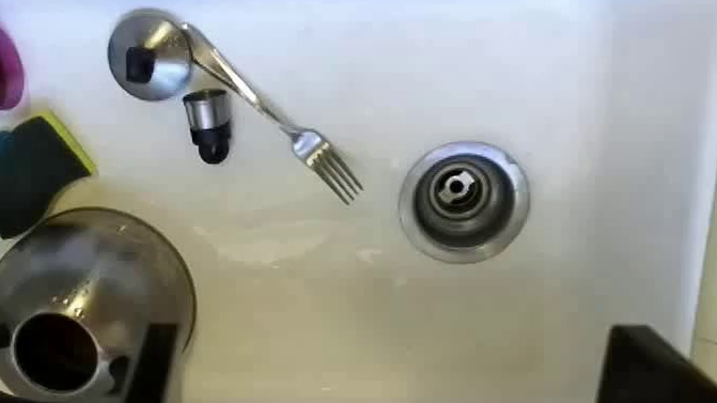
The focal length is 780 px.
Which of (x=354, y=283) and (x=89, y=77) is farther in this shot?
(x=354, y=283)

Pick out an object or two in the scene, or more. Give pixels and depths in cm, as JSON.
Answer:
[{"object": "drain", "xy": [464, 201], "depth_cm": 72.0}, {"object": "sponge", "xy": [27, 172], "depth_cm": 69.1}, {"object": "kettle", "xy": [109, 258], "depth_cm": 66.3}, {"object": "fork", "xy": [300, 137], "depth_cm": 69.6}]

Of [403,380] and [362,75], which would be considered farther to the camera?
[403,380]

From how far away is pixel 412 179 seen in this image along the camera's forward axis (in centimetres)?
71.4

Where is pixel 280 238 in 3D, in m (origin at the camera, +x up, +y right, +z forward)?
(-0.035, -0.074, 0.732)

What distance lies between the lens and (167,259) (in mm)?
717

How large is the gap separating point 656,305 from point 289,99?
1.099ft

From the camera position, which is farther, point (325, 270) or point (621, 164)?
point (325, 270)

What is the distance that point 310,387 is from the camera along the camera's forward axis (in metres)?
0.769

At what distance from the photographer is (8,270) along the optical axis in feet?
2.148

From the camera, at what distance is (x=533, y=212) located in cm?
72.0

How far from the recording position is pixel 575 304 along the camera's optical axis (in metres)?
0.731

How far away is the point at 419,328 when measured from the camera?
0.750 m

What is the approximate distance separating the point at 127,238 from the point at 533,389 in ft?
1.322

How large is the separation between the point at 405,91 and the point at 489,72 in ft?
0.228

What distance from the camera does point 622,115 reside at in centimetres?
65.7

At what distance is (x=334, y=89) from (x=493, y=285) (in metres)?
0.230

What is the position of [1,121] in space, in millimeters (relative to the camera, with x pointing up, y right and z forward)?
(76, -333, 703)
